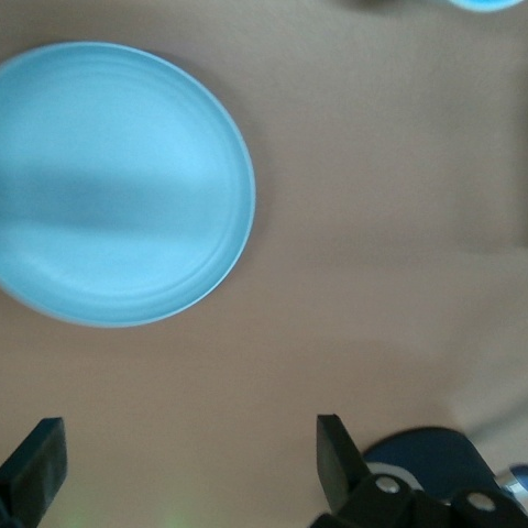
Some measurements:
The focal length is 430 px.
Which way should I jog the tool to line it up with the blue plate seen at (99, 180), left or right? Answer: left
How far away from the viewer does the blue plate seen at (99, 180) sit? Answer: 29.5 centimetres
